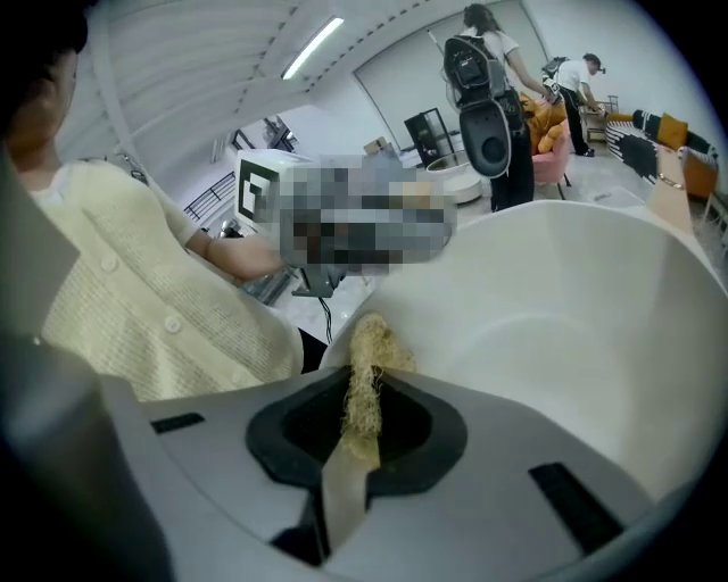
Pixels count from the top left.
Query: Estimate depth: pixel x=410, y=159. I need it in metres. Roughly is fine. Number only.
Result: 3.3
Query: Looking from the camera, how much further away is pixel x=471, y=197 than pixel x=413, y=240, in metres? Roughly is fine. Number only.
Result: 1.4
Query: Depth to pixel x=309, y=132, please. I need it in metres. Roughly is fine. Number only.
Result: 3.4
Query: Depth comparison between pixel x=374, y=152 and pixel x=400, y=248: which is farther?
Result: pixel x=374, y=152
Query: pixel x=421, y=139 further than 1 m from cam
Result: Yes.
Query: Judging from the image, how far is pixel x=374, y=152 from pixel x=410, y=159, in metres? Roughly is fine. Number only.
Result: 0.8
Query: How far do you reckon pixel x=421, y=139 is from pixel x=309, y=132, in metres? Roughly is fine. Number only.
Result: 2.9
